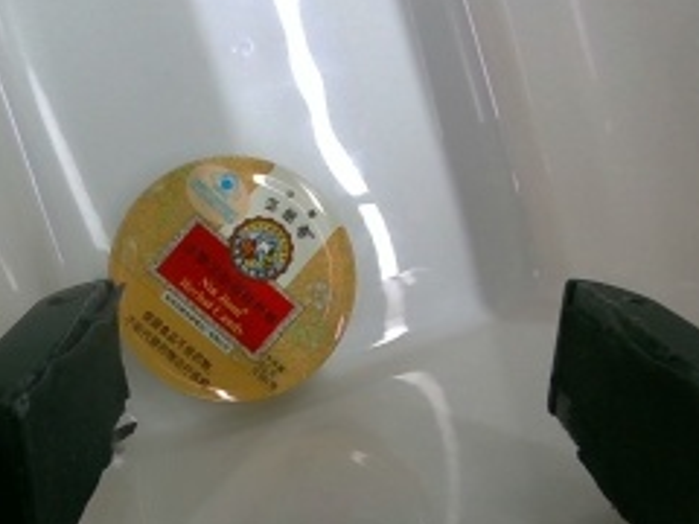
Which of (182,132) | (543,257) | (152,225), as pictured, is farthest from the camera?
(543,257)

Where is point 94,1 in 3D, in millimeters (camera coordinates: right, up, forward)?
(-78, 80, 189)

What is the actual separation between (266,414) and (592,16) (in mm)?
169

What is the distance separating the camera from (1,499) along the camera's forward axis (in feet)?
0.208

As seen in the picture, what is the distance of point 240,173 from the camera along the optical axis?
0.570 ft

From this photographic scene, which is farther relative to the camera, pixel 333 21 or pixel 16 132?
pixel 333 21

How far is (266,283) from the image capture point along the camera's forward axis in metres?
0.176

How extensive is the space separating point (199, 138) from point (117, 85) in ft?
0.096

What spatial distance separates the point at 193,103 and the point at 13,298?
80mm

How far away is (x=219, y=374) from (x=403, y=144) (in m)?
0.095

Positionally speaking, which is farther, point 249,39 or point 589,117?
point 589,117

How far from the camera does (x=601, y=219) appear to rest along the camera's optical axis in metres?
0.224

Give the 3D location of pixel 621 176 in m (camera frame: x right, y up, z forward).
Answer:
(0.090, 0.028, 0.222)

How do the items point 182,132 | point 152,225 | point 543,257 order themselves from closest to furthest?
point 152,225, point 182,132, point 543,257

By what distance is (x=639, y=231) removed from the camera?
22.1cm

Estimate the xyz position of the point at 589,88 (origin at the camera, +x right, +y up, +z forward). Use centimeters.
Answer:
(8.0, 5.8, 22.4)

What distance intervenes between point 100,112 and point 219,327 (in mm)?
78

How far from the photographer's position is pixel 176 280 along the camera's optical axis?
0.172 m

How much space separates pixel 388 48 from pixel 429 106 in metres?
0.023

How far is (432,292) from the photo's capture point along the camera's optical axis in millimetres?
213

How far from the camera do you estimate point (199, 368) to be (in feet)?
0.573

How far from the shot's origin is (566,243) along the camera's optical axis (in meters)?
0.224
